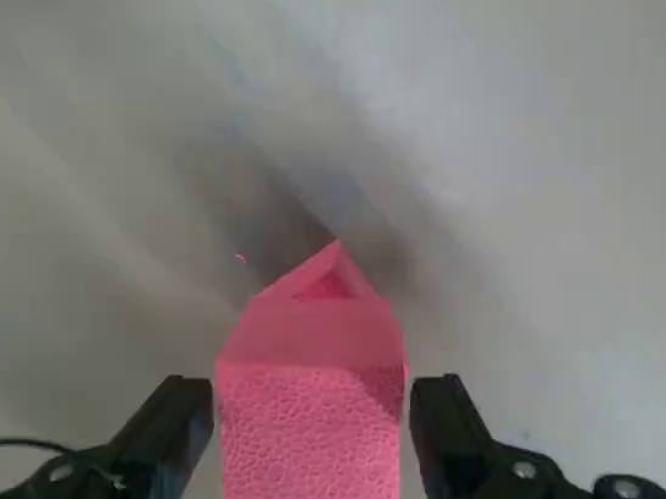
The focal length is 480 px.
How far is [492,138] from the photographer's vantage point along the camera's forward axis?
0.802 feet

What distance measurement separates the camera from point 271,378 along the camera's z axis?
0.487 feet

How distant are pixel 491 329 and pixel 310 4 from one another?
7.92 inches

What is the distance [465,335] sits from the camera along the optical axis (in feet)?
0.894

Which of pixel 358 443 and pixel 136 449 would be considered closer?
pixel 136 449

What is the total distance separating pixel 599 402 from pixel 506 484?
23.3cm

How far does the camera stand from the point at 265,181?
25.6 cm

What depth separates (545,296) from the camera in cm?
26.4

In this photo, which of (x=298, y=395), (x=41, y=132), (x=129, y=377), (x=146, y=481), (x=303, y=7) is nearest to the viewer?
(x=146, y=481)

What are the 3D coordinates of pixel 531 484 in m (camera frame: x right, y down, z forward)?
(0.038, 0.045, 0.089)

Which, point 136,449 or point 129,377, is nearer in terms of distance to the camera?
point 136,449

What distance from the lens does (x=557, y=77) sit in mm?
235

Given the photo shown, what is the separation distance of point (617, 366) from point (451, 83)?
0.190 meters

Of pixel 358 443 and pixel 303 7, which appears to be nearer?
pixel 358 443

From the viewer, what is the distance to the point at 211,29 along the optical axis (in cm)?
23.9

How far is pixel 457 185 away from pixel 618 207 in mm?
89

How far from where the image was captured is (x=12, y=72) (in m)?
0.249

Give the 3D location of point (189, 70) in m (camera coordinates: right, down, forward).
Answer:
(-0.074, -0.093, 0.244)

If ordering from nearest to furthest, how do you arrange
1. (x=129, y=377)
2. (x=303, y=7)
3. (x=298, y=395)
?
1. (x=298, y=395)
2. (x=303, y=7)
3. (x=129, y=377)

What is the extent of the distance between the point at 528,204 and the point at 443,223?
0.152 ft

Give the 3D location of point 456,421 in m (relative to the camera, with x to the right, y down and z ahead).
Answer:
(0.029, 0.041, 0.112)

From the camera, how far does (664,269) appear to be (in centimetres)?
25.7

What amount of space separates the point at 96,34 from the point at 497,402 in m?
0.302
